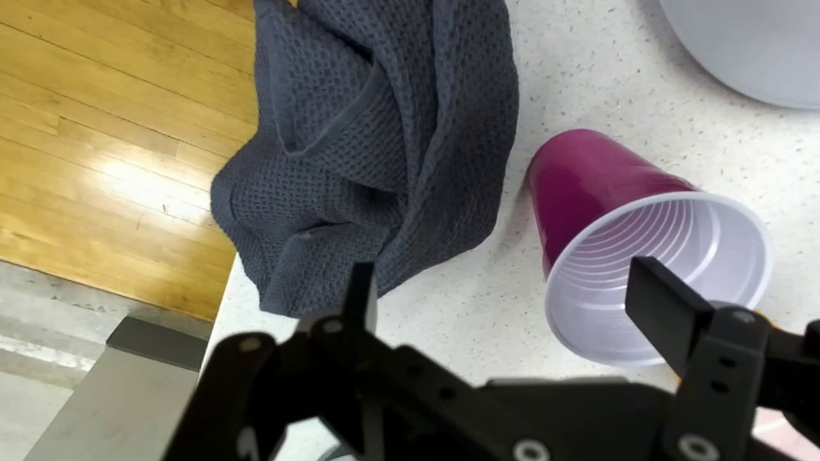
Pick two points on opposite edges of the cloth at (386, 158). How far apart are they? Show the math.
Actual span ≈ 15.9 cm
Opposite edges: (232, 158), (507, 158)
Apparent span = 507 − 232 = 275 px
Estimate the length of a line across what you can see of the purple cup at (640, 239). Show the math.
Actual span ≈ 9.3 cm
Opposite edges: (582, 356), (673, 176)
Apparent span = √((673 − 582)² + (356 − 176)²) = 202 px
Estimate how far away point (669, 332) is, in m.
0.135
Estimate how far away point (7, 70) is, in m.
1.086
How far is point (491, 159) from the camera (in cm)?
25.7
